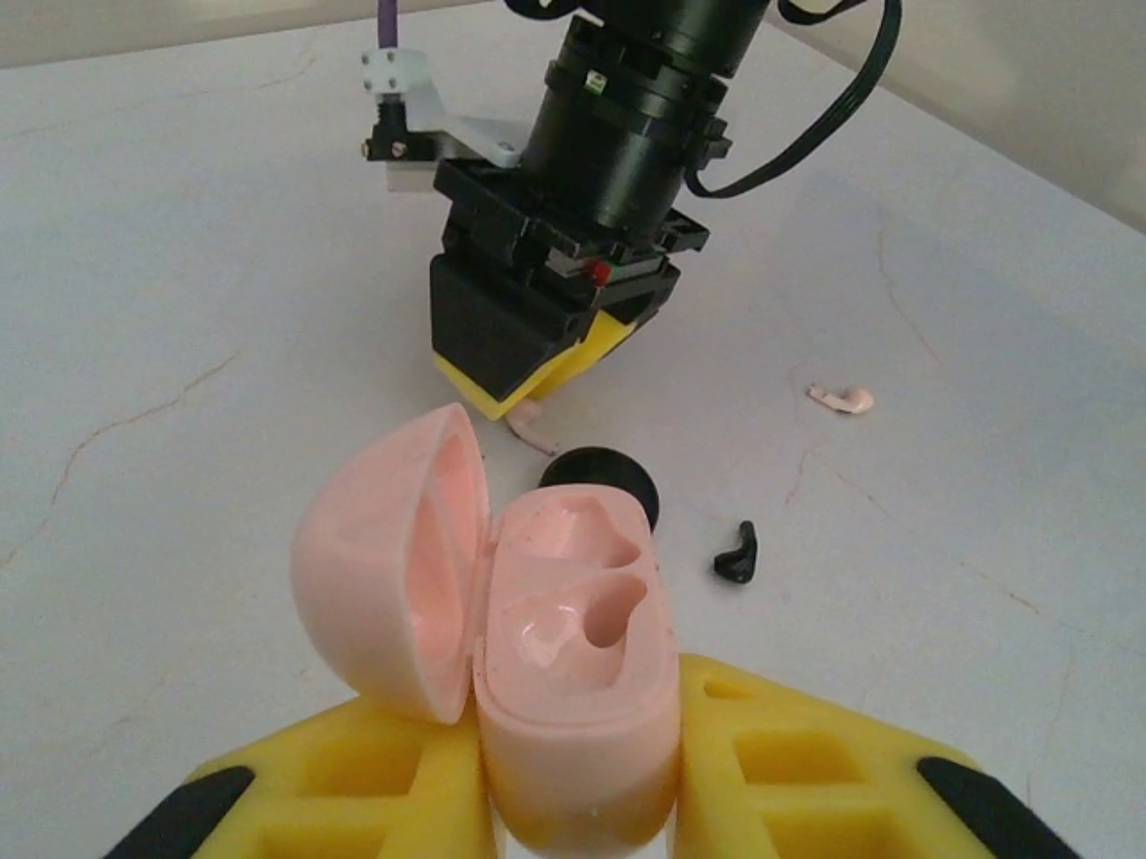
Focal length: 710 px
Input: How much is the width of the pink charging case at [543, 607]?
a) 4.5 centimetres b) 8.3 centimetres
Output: a)
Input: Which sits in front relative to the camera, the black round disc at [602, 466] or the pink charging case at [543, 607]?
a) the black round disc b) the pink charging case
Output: b)
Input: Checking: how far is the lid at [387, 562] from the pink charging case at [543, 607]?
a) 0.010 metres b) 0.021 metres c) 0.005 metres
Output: b)
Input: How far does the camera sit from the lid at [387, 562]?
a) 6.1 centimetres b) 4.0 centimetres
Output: a)
